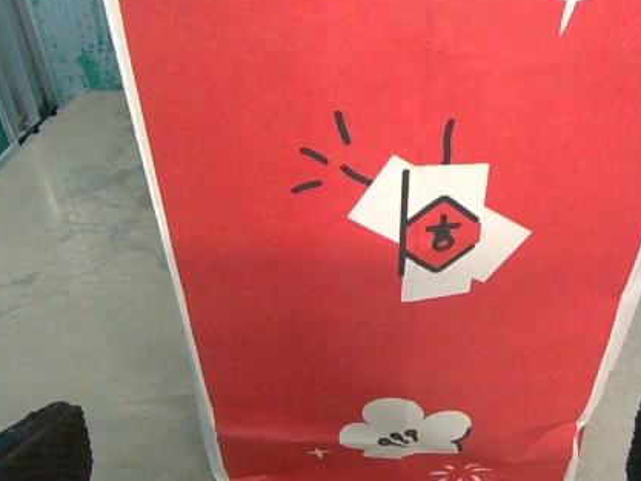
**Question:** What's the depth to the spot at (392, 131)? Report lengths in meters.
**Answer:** ~0.113m

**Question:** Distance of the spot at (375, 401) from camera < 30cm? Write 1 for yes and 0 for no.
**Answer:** 1

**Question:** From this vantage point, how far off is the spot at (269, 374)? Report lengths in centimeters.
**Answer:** ~15.6cm

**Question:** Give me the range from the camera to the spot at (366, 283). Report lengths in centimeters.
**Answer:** ~13.6cm

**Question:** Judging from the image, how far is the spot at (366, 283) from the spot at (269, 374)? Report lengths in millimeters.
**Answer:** ~40mm

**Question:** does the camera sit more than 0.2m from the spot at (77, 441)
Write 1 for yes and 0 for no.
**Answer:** 0

